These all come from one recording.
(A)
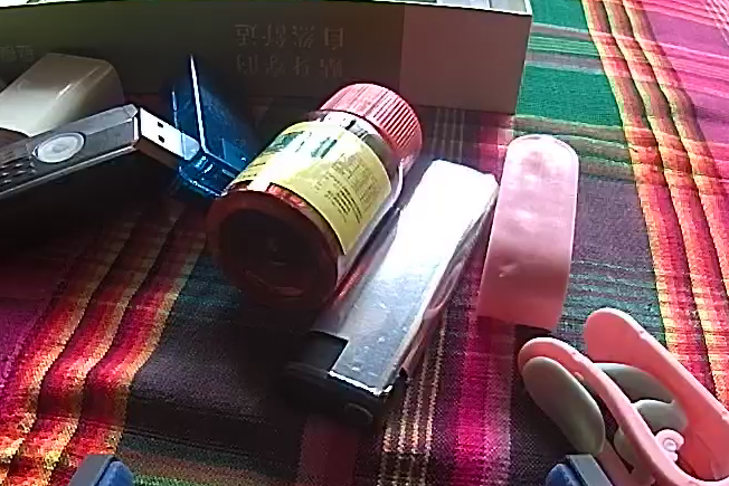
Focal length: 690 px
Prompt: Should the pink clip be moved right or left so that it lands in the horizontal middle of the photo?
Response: Left.

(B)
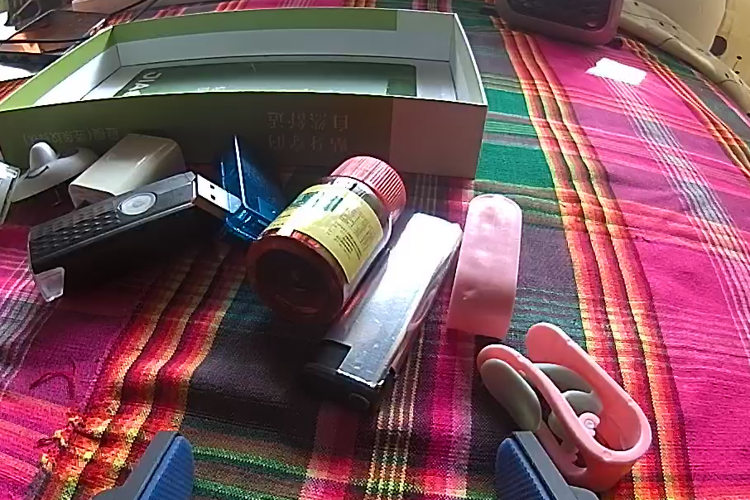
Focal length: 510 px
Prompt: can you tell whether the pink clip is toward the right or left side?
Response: Right.

